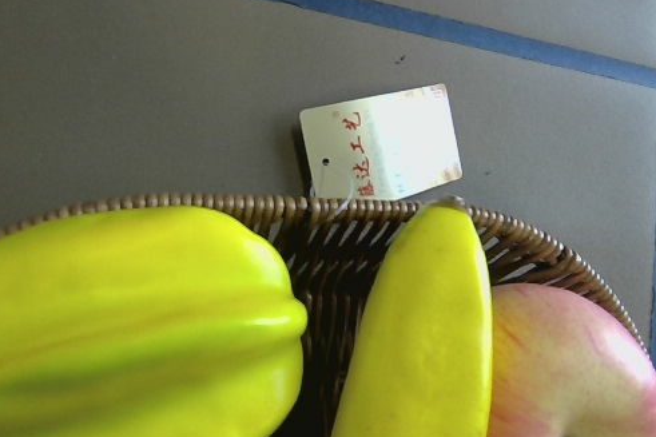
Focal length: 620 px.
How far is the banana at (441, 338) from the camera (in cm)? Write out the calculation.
Physical span ≈ 3.5 cm
Endpoints: (360, 328), (491, 345)
Span in the image = √((491 - 360)² + (345 - 328)²) = 132 px
Distance = focal length · physical span / span in the image = 620 · 3.5 / 132 = 16.4 cm
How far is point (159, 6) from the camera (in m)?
0.225
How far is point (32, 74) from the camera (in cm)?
20.8
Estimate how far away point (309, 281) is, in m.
0.226
